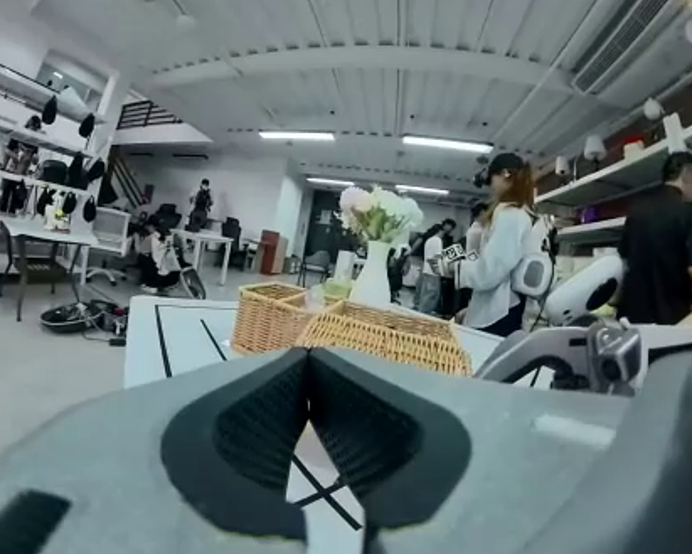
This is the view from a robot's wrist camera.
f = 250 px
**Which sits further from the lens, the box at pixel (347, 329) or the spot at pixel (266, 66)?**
Of the spot at pixel (266, 66) and the box at pixel (347, 329), the one sitting further away is the spot at pixel (266, 66).

